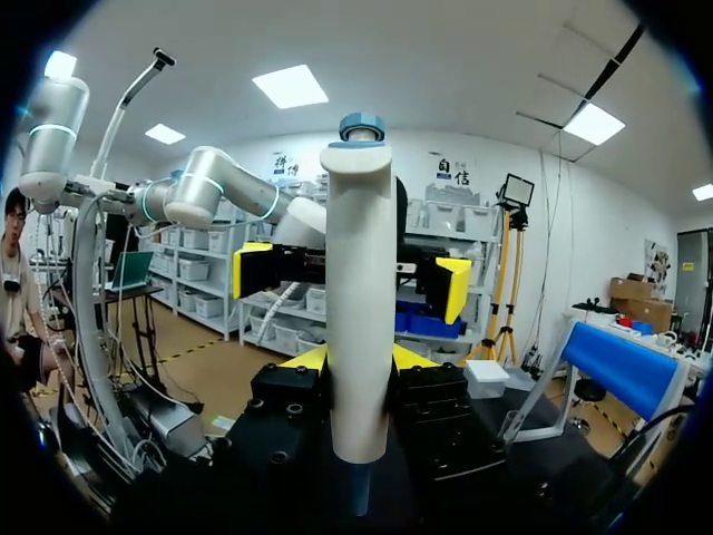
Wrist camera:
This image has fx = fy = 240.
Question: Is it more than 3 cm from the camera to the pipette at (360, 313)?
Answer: yes

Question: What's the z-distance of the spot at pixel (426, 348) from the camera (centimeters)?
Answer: about 202 cm

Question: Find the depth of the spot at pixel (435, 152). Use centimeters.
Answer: about 232 cm

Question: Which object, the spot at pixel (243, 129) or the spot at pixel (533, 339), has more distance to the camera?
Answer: the spot at pixel (243, 129)

